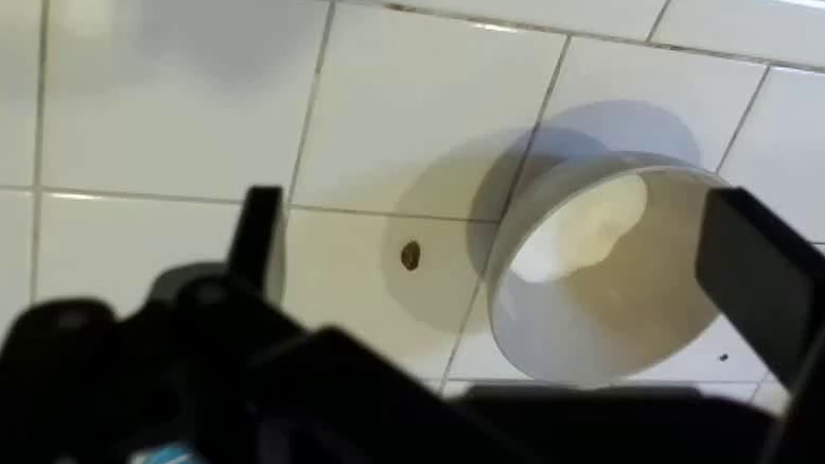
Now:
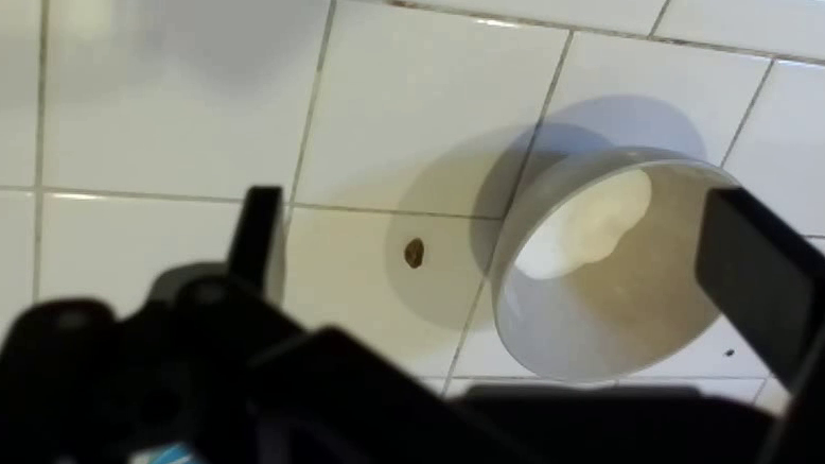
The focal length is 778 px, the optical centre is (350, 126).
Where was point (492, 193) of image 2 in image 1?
[489, 196]
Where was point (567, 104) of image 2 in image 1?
[564, 108]
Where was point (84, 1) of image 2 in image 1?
[83, 2]
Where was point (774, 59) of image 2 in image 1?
[770, 66]
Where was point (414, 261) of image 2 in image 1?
[410, 264]
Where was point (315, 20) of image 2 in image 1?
[314, 23]
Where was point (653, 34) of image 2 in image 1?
[650, 40]
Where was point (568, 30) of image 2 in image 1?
[566, 35]
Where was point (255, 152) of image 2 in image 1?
[252, 152]
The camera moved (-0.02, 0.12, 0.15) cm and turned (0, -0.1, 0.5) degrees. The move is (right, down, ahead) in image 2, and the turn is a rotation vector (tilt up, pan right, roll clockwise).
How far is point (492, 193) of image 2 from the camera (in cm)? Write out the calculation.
Same point in image 1: (489, 196)
Lens distortion: small
Corrected for the turn = (489, 196) rotated by (0, 0.1, -0.5) degrees = (491, 195)
Parallax in y = 195 - 193 = 2 px, too small to triangulate
Estimated depth: about 38.5 cm
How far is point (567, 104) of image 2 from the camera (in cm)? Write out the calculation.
Same point in image 1: (564, 108)
Lens distortion: small
Corrected for the turn = (564, 108) rotated by (0, 0.1, -0.5) degrees = (565, 106)
Parallax in x = 565 - 567 = -2 px, too small to triangulate
Estimated depth: about 36.8 cm
